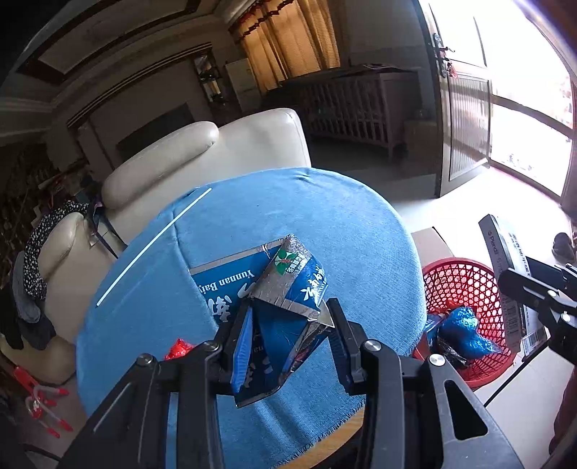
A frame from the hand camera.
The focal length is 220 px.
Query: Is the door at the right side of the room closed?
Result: No, the door is standing open.
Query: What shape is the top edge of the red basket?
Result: The top edge of the basket is round.
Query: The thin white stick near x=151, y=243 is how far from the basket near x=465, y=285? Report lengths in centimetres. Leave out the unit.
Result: 84.2
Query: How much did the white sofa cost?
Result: Can't tell from the photo.
